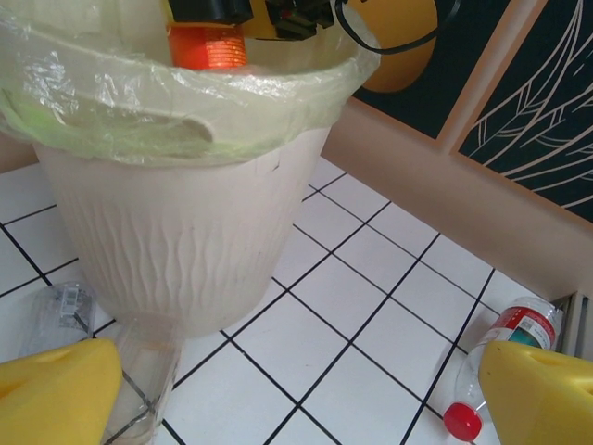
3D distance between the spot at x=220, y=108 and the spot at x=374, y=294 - 0.372 m.
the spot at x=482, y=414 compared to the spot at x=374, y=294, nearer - The spot at x=482, y=414.
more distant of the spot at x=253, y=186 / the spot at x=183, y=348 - The spot at x=183, y=348.
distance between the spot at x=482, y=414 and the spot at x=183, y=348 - 0.310 m.
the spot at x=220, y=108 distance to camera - 0.190 m.
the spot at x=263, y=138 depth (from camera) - 0.217 m.
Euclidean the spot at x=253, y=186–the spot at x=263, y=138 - 0.043 m.
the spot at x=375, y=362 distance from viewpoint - 0.421 m.
